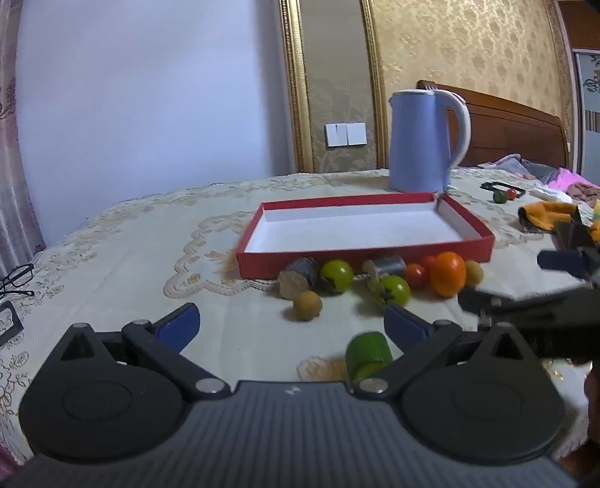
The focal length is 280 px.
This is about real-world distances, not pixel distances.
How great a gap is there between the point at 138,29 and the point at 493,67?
6.132ft

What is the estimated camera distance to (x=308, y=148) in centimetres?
100.6

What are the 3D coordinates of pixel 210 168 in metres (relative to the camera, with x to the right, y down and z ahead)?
(-0.320, -0.268, 1.037)

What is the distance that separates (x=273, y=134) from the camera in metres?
1.05

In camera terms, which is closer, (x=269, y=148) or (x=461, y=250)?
(x=461, y=250)

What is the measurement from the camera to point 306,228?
1.407ft

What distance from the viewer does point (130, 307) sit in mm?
270

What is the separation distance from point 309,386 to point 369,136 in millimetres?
1133

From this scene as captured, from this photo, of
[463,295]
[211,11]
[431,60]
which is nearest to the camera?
[463,295]

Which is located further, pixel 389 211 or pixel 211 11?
pixel 211 11

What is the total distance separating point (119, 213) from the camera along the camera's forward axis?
642mm

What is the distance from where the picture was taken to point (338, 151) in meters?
1.05

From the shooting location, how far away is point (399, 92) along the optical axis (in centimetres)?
51.1

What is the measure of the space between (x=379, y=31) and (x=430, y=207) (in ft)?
3.25

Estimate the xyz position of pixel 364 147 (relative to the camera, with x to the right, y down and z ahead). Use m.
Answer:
(0.291, -0.363, 1.067)

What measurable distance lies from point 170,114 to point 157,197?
0.40 metres

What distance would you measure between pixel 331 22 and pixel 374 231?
0.95 meters

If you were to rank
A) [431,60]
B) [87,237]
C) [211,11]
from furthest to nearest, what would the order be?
[431,60] → [211,11] → [87,237]

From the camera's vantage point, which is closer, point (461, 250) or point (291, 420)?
point (291, 420)

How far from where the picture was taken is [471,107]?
1.09 metres

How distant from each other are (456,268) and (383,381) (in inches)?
8.36

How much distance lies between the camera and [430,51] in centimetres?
101.9

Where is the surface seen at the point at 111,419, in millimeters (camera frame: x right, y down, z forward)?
(-39, 39, 41)
